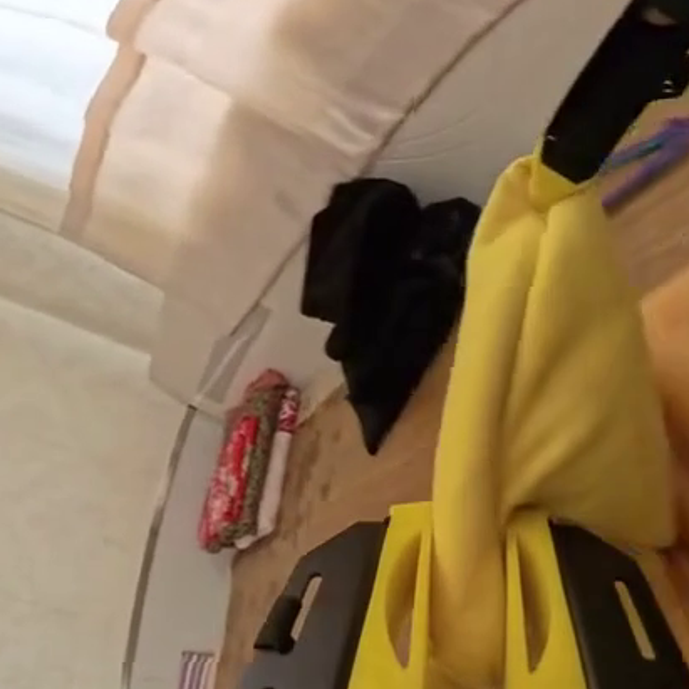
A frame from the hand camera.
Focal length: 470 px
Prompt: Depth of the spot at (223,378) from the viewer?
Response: 1.882 metres.

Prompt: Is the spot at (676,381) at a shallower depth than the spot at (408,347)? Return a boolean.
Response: True

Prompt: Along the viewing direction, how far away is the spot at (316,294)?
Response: 1.072 metres.

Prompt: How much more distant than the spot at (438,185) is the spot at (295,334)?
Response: 0.543 metres.

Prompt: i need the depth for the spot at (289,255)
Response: 1.313 metres.

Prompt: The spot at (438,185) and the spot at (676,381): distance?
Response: 0.863 metres.

